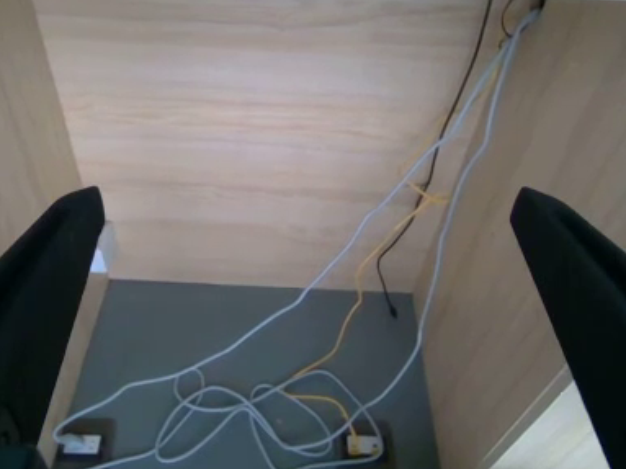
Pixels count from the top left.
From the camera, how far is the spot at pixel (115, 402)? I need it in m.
1.095 m.

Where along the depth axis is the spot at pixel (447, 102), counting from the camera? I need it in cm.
94.9 cm.

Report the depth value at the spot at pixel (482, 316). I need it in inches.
36.5 in.

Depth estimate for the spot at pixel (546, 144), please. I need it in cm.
75.3 cm.

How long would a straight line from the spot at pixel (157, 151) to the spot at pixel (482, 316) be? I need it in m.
0.638 m.

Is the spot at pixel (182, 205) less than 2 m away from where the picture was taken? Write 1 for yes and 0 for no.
1

